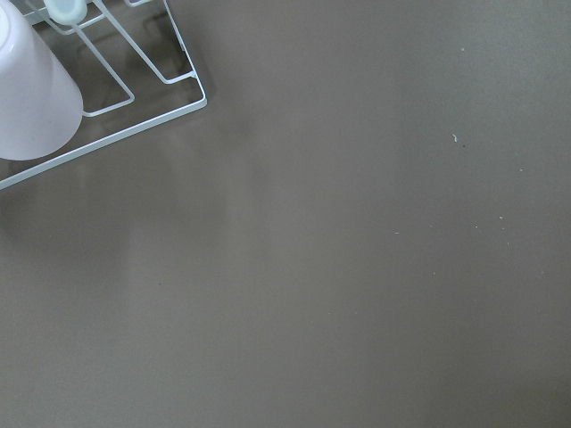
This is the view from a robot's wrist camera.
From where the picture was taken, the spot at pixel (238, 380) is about 35.4cm away.
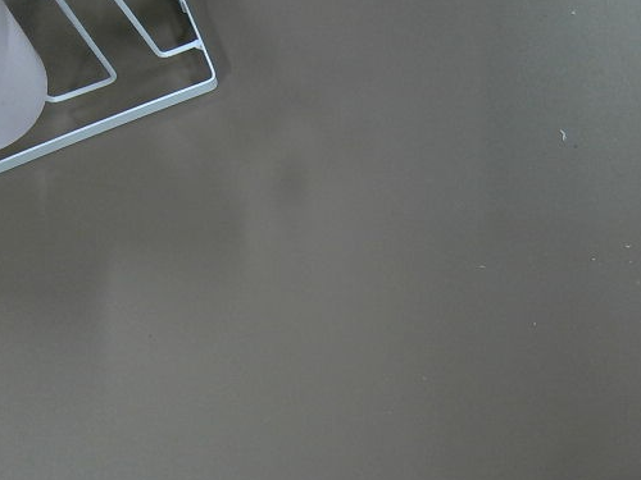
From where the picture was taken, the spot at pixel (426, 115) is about 39.2cm away.
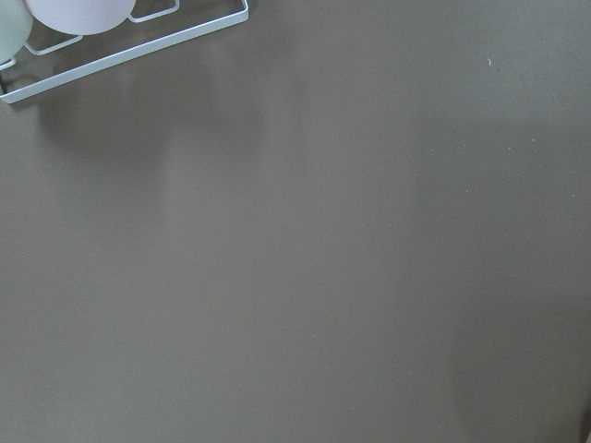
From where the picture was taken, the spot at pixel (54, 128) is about 37.2cm away.
